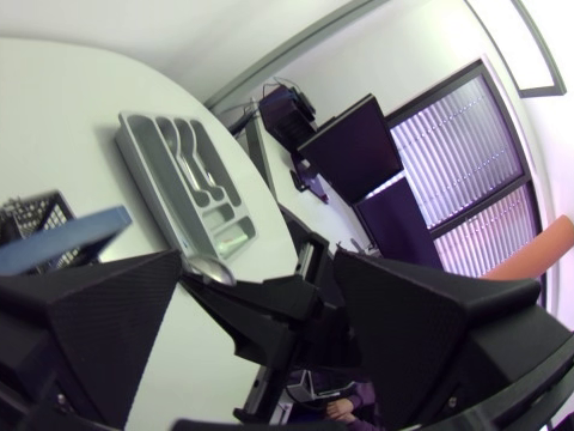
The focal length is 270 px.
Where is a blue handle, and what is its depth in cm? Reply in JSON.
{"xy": [114, 217], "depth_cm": 17.1}
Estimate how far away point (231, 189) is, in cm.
69.1
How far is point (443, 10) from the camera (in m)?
1.439
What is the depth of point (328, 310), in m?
0.178
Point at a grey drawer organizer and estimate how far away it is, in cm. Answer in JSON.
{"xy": [203, 184], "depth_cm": 64.4}
